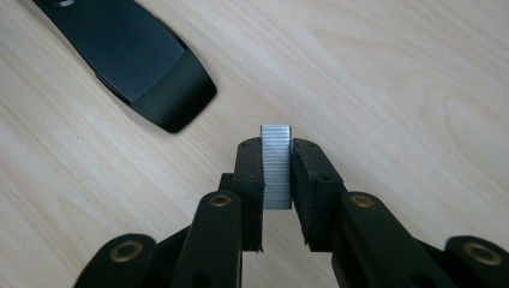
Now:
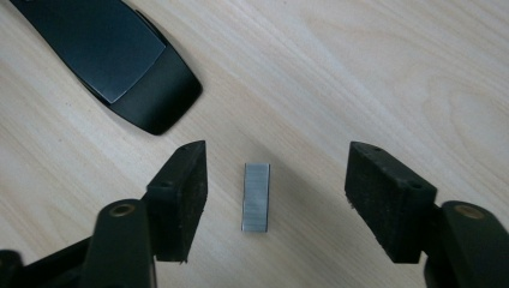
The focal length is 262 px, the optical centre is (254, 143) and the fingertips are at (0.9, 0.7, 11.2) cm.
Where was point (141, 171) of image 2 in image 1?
[155, 167]
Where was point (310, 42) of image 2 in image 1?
[317, 51]
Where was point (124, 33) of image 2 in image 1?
[146, 37]
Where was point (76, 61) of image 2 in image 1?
[98, 62]
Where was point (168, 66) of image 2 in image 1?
[187, 69]
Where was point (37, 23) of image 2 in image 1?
[63, 26]
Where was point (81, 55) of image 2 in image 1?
[103, 57]
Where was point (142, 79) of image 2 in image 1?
[162, 80]
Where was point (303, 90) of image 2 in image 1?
[311, 94]
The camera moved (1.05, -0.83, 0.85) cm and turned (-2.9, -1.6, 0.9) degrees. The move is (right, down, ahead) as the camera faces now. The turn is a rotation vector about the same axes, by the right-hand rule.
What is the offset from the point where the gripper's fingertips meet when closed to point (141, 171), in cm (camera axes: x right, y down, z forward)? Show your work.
Match in image 1: (155, 167)
Lens distortion: small
With the camera's turn undone = (155, 167) rotated by (2.9, 1.6, -0.9) degrees = (164, 155)
Parallax in x = 164 - 141 = 23 px
Pixels from centre = 164 - 254 = -90 px
Depth = (focal length * move right - pixels from centre * move ahead) / parallax = (262 * 1.05 - (-90) * 0.85) / 23 = (275.1 - (-76.5)) / 23 = 351.6 / 23 = 15.3 cm
Right of the camera = (x - centre x) * depth / focal length = (141 - 254) * 15.3 / 262 = -6.6 cm
Down from the camera = (y - centre y) * depth / focal length = (171 - 143) * 15.3 / 262 = 1.6 cm
From the fingertips = (right, down, depth) - fingertips = (-6.6, 1.6, 15.3) - (0.9, 0.7, 11.2) = (-7.5, 0.9, 4.1) cm
Between the fingers? no
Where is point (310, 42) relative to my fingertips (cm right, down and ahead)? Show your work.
Match in image 1: (317, 51)
Lens distortion: small
With the camera's turn undone = (317, 51) rotated by (2.9, 1.6, -0.9) degrees = (325, 34)
Parallax in x = 325 - 310 = 15 px
Pixels from centre = 325 - 254 = 71 px
Depth = (focal length * move right - pixels from centre * move ahead) / parallax = (262 * 1.05 - 71 * 0.85) / 15 = (275.1 - 60.35) / 15 = 214.75 / 15 = 14.3 cm
Right of the camera = (x - centre x) * depth / focal length = (310 - 254) * 14.3 / 262 = 3.1 cm
Down from the camera = (y - centre y) * depth / focal length = (42 - 143) * 14.3 / 262 = -5.5 cm
From the fingertips = (right, down, depth) - fingertips = (3.1, -5.5, 14.3) - (0.9, 0.7, 11.2) = (2.2, -6.2, 3.1) cm
Between the fingers? no
